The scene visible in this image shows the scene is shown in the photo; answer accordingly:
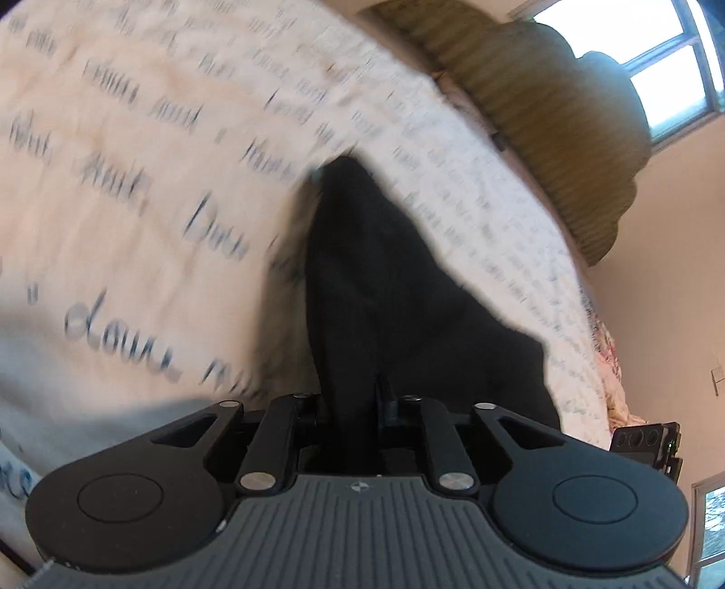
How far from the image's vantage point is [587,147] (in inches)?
50.96

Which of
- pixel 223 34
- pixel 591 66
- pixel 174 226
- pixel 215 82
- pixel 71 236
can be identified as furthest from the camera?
pixel 591 66

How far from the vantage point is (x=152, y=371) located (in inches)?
4.29

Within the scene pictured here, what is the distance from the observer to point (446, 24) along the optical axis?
93.5 centimetres

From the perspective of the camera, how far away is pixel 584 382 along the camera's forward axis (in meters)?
0.536

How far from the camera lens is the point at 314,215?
0.609 ft

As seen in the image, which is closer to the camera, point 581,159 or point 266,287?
point 266,287

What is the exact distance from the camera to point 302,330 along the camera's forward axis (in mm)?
165

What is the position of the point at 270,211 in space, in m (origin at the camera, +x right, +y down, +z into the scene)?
(-0.049, -0.052, 0.180)

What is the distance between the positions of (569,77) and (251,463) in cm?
169.4

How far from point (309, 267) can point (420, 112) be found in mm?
402

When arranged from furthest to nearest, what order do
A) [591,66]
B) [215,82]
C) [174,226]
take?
[591,66] → [215,82] → [174,226]

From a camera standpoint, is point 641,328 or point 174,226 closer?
point 174,226

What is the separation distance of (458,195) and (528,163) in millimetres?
1417

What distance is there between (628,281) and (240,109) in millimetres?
2569

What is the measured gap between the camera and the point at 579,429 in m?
0.438

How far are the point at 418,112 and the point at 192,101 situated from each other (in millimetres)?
364

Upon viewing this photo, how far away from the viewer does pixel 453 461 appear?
68mm

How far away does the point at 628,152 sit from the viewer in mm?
1247

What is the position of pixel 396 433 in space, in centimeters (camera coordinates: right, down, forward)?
(1.2, 4.0, 10.1)

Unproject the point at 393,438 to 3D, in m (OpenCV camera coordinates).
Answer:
(0.011, 0.042, 0.102)

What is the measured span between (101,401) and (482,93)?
1574mm

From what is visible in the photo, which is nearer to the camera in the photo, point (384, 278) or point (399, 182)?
point (384, 278)
